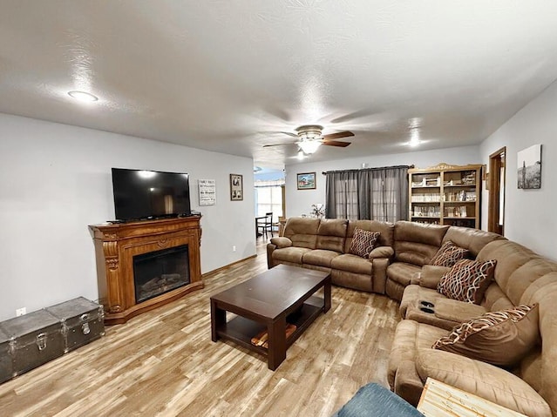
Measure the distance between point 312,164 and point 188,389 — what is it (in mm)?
5750

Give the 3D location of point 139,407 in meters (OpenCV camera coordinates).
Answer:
(-1.01, 1.44, 1.73)

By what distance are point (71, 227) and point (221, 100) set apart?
2.42 m

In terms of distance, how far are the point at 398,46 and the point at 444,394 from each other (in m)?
1.82

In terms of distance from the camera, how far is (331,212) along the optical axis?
6302 millimetres

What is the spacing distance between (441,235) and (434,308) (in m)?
1.76

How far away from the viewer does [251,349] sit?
224 centimetres

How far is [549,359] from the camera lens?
104cm

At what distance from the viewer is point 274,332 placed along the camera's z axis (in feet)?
6.77

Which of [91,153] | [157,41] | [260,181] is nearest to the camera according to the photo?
[157,41]

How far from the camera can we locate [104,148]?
318 cm

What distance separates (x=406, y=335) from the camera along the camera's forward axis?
1.75 metres

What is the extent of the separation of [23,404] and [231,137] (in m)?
3.30

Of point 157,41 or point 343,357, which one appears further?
point 343,357

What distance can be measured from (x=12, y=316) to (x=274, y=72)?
11.5 ft

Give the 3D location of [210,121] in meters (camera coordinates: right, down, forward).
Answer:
(-0.79, -1.02, 2.79)

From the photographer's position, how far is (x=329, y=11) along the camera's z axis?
1.13 m

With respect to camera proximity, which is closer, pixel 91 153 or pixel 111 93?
pixel 111 93

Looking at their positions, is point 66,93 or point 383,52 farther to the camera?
point 66,93

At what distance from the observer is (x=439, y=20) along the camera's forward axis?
3.93 ft

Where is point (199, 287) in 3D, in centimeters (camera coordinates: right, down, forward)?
(-129, 129, 389)

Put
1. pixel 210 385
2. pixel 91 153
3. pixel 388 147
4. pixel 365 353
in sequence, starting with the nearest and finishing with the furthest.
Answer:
1. pixel 210 385
2. pixel 365 353
3. pixel 91 153
4. pixel 388 147

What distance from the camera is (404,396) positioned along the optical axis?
131 cm
